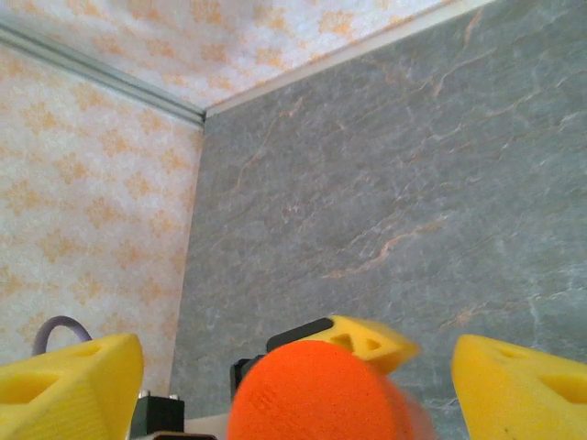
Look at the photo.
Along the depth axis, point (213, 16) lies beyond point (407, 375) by 13.8 cm.
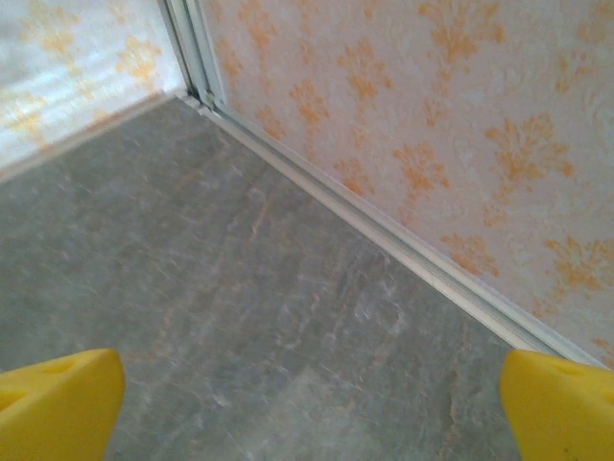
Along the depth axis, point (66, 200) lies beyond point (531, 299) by 5.9 cm.
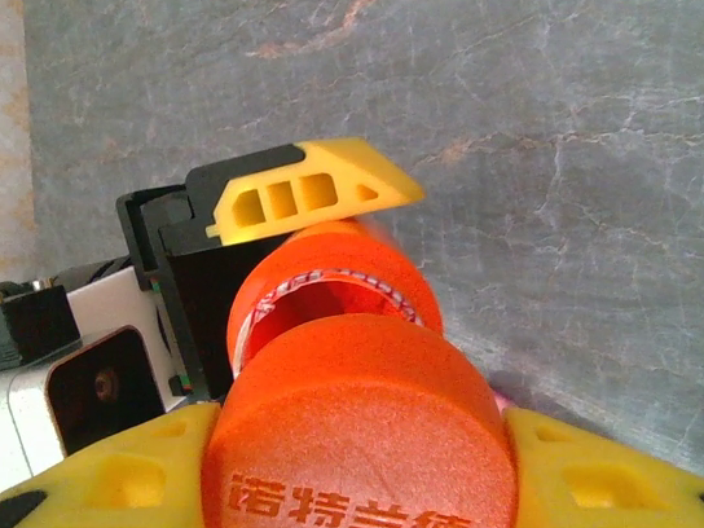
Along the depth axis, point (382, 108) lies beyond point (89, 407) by 19.5 cm.
